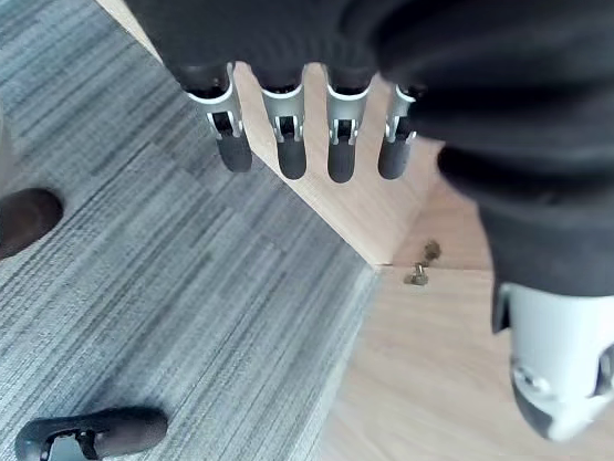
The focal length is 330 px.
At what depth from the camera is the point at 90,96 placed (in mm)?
545

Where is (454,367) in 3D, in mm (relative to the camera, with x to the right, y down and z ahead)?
(231, 214, 505)

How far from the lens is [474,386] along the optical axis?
0.47 meters

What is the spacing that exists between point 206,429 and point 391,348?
35.5 centimetres

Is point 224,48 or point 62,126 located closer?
point 224,48

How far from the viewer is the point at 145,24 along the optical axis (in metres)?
0.06

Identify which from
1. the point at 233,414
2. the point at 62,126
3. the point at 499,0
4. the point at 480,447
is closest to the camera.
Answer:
the point at 499,0

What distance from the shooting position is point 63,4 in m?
0.53

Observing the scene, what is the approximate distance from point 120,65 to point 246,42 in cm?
62.1

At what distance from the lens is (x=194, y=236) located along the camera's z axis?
1.981ft

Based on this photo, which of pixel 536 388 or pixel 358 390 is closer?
pixel 536 388

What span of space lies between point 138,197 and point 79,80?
19.1cm

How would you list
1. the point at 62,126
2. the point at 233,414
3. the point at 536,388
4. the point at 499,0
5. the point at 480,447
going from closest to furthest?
the point at 499,0 < the point at 536,388 < the point at 480,447 < the point at 62,126 < the point at 233,414

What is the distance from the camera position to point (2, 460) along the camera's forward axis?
465 mm

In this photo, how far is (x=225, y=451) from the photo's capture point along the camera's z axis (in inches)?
23.70

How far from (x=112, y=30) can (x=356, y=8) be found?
67.1 centimetres

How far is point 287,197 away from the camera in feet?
2.29

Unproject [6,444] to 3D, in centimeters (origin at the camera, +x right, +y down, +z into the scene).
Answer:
(-40.2, 28.8, 46.9)

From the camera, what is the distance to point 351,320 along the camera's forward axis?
0.76 meters

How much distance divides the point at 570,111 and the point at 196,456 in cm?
70.5

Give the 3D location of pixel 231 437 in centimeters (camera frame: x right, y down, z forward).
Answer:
(-13.3, 37.1, 60.9)

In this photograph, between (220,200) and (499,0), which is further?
(220,200)

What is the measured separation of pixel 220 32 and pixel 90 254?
566 millimetres
